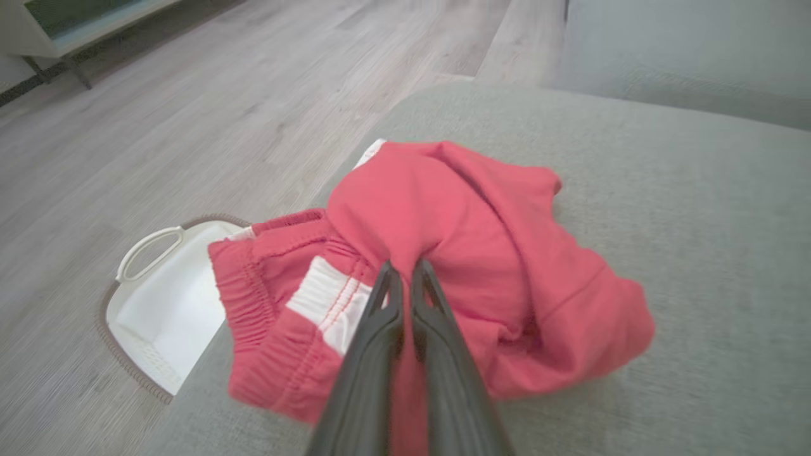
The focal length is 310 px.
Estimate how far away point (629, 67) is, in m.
0.41
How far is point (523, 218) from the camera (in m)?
0.13
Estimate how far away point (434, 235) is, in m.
0.12
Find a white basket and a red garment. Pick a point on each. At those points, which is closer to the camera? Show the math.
White basket: pixel (161, 308), depth ~ 48.3 cm
Red garment: pixel (434, 203), depth ~ 12.8 cm
Depths: 12.8 < 48.3
Answer: red garment
